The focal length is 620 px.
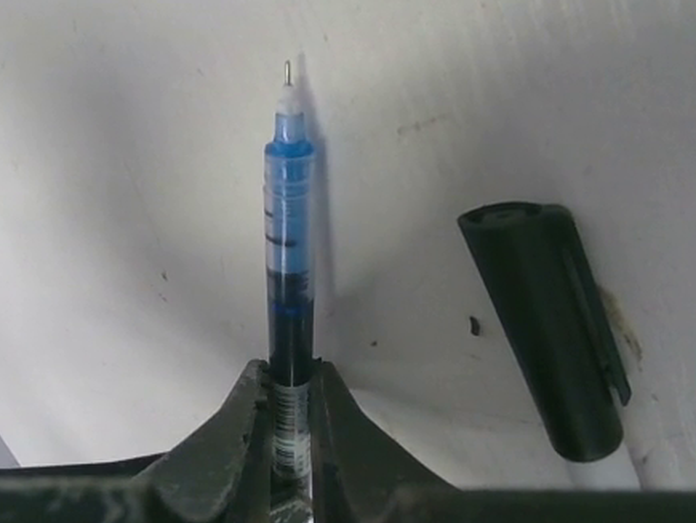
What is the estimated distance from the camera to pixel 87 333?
0.249 metres

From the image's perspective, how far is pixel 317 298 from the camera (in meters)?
0.137

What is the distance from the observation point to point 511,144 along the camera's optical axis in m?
0.091

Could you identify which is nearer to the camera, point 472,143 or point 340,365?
point 472,143

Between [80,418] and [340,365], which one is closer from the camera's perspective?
[340,365]

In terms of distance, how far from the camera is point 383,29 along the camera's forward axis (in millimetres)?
96

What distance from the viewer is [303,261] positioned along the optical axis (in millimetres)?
121

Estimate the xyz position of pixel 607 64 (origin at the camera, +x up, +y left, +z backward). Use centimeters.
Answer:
(2.4, -3.1, -7.9)

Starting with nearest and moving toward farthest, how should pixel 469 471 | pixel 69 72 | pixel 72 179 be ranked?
pixel 469 471
pixel 69 72
pixel 72 179

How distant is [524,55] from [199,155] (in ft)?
0.261

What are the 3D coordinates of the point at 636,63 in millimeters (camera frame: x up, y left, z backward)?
(23, -34, -77)

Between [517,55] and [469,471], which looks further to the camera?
[469,471]

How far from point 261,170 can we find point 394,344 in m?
0.045

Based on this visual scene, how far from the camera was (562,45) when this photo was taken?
8.1 centimetres

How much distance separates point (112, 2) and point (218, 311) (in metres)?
0.079

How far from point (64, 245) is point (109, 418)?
0.106m

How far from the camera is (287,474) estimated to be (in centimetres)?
14.3

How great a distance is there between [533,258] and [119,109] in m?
0.111

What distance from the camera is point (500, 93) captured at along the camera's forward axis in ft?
0.292

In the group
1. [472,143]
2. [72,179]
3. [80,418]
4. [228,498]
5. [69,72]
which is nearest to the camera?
[228,498]

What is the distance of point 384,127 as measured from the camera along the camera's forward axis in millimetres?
104

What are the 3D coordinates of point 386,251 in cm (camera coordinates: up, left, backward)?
(0.2, -0.7, -11.7)

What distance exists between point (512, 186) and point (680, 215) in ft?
0.074
